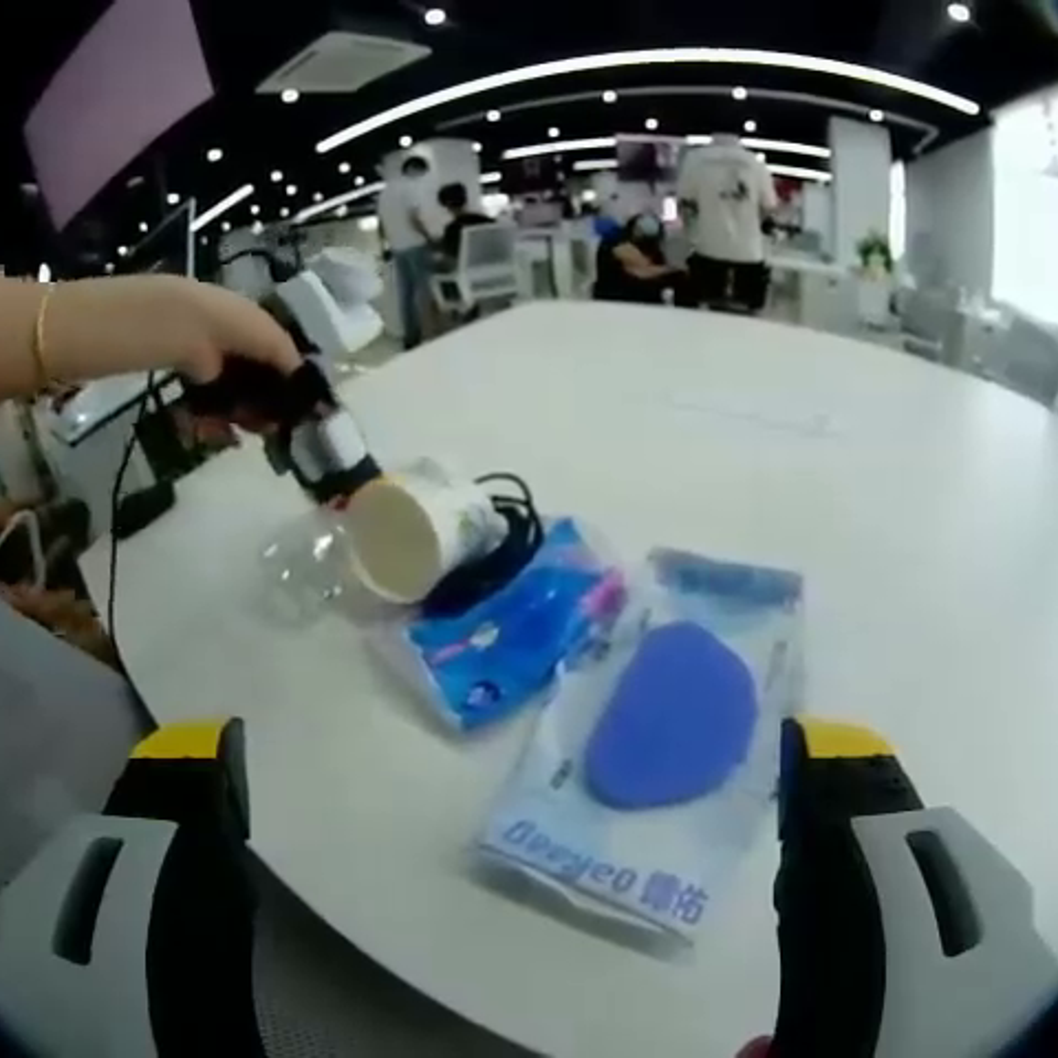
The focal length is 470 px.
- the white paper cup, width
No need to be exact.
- 4 inches
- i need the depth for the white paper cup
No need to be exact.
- 10 inches
